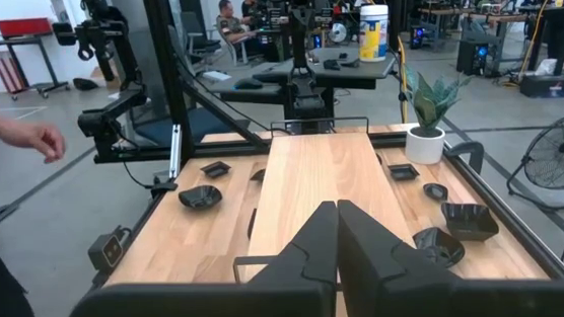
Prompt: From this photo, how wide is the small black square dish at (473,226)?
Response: about 0.085 metres

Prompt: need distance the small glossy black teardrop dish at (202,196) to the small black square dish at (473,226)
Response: about 0.547 metres

